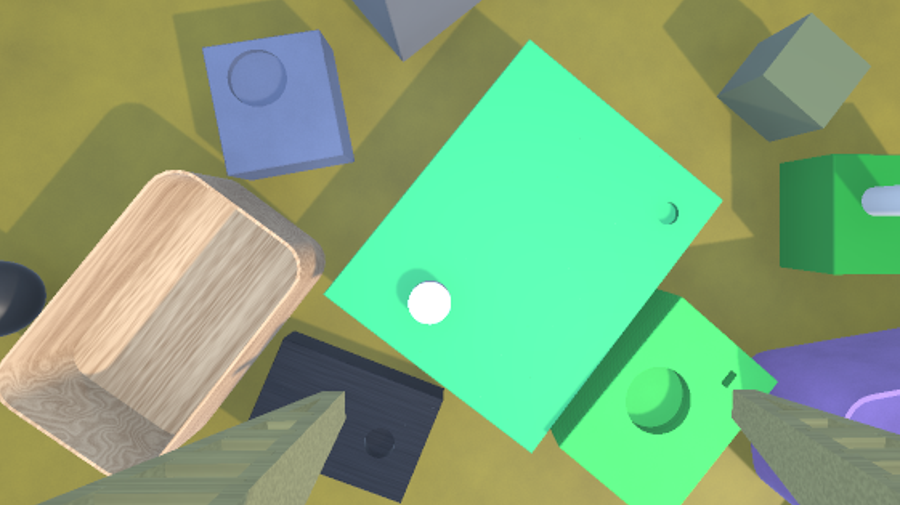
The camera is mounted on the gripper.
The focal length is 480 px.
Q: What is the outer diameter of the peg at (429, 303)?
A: 22 mm
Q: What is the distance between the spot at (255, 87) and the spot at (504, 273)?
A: 165 mm
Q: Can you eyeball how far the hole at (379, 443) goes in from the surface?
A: 6 mm
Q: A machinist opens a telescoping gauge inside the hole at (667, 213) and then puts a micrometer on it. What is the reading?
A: 13 mm
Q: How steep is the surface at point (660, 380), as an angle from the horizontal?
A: 0°
